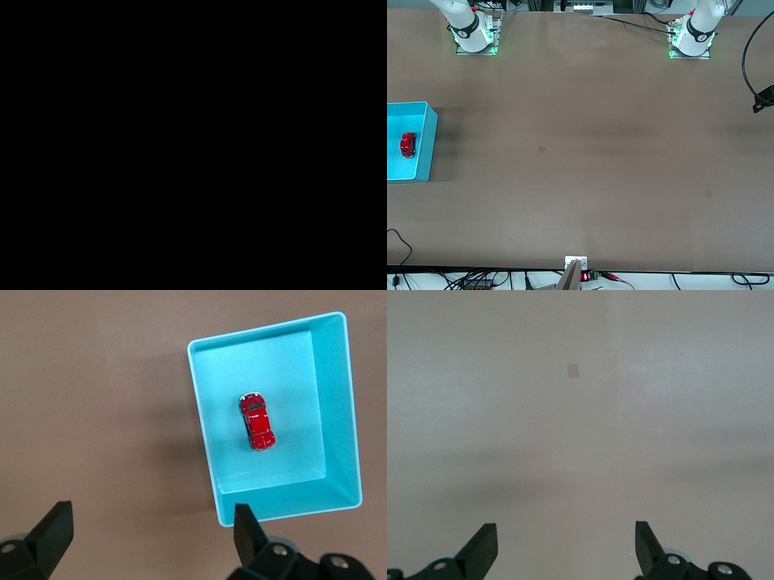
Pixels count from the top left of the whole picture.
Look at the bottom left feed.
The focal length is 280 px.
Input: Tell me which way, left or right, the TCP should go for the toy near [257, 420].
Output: My answer: right.
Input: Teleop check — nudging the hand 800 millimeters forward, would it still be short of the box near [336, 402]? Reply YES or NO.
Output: NO
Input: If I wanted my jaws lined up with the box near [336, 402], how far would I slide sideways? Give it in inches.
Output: I'd say 11.5 inches right.
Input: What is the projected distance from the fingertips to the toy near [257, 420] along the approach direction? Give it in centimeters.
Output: Roughly 33.9 centimeters ahead of the tips.
